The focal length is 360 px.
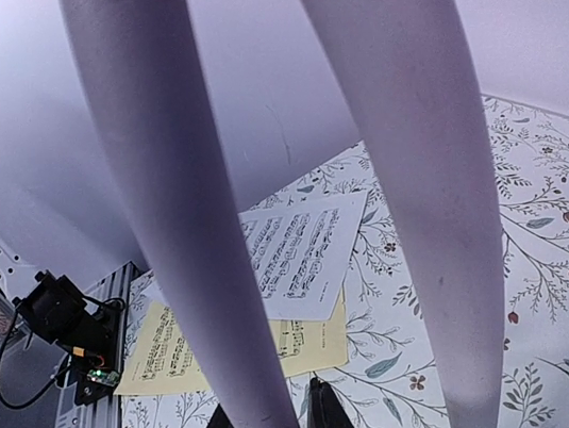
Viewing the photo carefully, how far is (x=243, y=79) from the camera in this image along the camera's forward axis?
1.961ft

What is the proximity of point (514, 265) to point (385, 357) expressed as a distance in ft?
0.482

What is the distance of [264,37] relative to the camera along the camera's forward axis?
1.893ft

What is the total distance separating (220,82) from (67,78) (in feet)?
0.882

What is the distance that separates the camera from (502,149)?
0.420m

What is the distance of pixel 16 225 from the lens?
571mm

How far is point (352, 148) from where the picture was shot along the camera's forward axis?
0.618 meters

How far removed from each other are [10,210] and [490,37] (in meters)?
0.919

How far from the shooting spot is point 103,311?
536mm

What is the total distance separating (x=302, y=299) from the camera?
0.388 m

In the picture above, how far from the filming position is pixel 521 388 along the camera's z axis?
0.672 feet

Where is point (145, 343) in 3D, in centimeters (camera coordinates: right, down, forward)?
(-18.8, 17.6, 44.5)

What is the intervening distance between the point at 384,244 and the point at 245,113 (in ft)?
1.178

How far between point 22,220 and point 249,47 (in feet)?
1.762

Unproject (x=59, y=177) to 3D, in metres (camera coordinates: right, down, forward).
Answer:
(-0.408, -0.066, 0.567)

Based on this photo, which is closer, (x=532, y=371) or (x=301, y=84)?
(x=532, y=371)

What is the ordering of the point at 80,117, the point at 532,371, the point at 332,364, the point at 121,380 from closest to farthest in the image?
the point at 532,371 → the point at 332,364 → the point at 121,380 → the point at 80,117

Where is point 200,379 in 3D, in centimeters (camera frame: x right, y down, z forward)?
(-9.0, 17.9, 35.6)

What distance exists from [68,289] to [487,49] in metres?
0.753

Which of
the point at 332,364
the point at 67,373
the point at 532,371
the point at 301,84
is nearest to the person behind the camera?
the point at 532,371

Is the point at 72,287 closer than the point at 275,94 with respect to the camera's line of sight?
Yes

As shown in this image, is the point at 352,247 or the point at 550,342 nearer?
the point at 550,342

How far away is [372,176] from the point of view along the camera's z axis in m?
0.521
